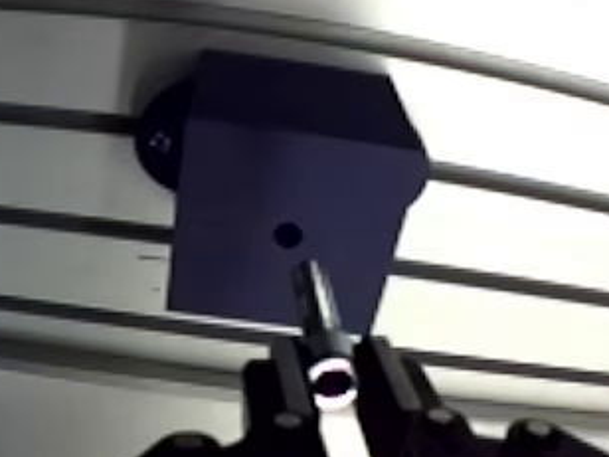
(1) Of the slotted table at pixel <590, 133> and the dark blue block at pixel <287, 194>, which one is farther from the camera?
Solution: Looks like the slotted table.
